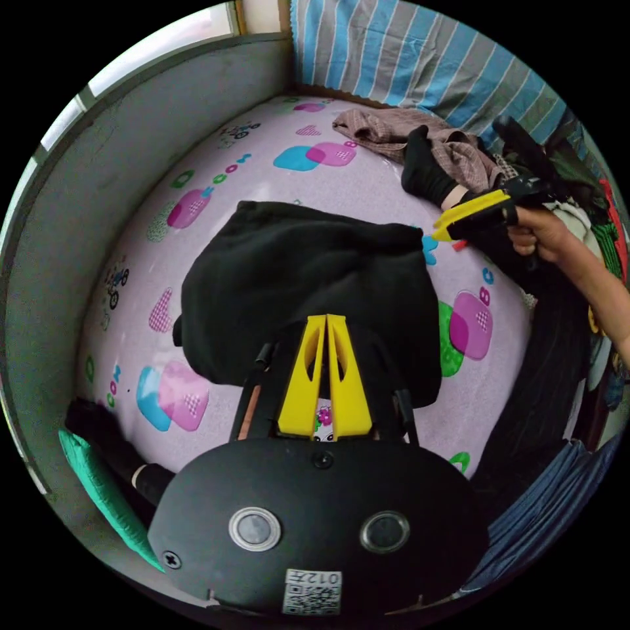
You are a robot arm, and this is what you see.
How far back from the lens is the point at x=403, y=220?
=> It's 350 millimeters away.
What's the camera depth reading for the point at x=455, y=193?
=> Around 275 millimeters.
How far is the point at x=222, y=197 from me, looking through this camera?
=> 368 millimeters or so.
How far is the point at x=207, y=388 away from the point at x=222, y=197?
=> Just about 445 millimeters.
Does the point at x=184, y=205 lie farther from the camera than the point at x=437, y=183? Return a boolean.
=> true
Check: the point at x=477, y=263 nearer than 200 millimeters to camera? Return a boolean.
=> false
